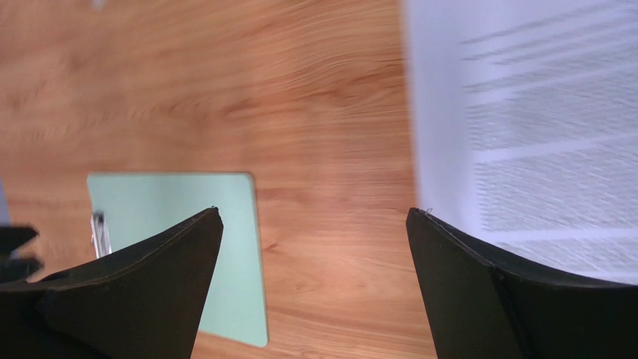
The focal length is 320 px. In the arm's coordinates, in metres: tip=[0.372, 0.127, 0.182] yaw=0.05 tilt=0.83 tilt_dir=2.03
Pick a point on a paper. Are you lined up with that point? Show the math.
Paper: at (521, 69)
Going straight down, the gripper lands at: (387, 174)
Error right in the picture ≈ 0.102 m
Error up in the picture ≈ 0.086 m
Picture right, in the arm's axes = (cos(yaw), sin(yaw)) = (cos(0.05), sin(0.05)) = (0.999, 0.050)
Picture up, in the arm's axes = (-sin(yaw), cos(yaw)) = (-0.050, 0.999)
Move = error right × picture right + error up × picture up = 0.102 × (0.999, 0.050) + 0.086 × (-0.050, 0.999) = (0.098, 0.091) m
New position = tip + move = (0.372, 0.127) + (0.098, 0.091) = (0.470, 0.218) m
Length of the move = √(0.098² + 0.091²) = 0.134 m
Lined up (within 0.02 m)? 0.134 ≥ 0.02, so no
